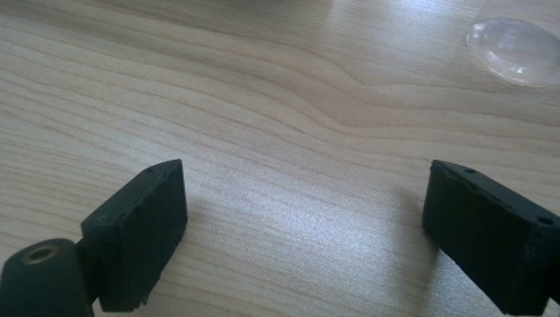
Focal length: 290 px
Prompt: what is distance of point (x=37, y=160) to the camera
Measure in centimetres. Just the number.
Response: 11.3

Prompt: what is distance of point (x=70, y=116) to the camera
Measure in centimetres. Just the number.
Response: 12.3

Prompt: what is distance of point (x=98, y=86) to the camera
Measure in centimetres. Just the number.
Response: 13.1

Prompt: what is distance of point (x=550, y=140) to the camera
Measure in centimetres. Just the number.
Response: 11.6

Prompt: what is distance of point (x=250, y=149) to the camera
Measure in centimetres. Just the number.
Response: 11.5

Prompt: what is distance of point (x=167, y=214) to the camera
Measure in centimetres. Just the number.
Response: 7.6

